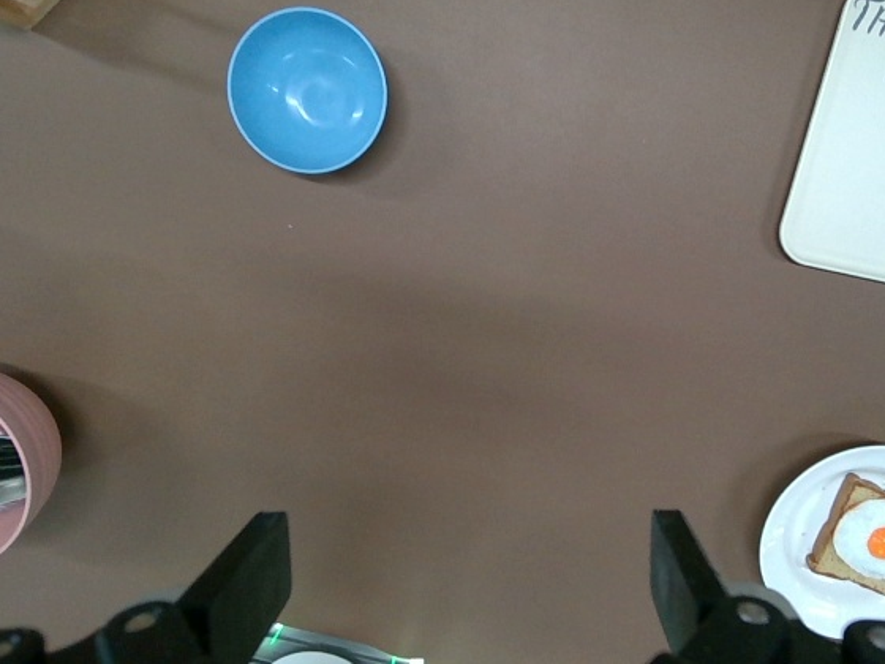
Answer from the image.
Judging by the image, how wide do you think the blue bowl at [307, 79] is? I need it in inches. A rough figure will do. 5
